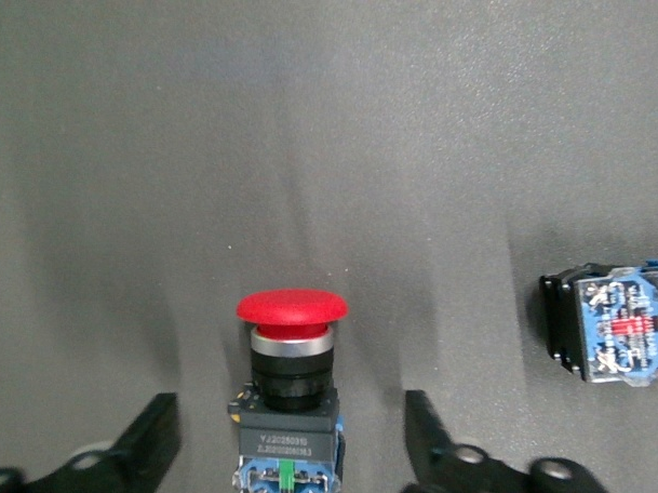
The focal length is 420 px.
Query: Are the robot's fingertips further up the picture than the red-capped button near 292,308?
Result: No.
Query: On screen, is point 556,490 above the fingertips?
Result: No.
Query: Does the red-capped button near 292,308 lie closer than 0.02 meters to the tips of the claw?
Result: No.
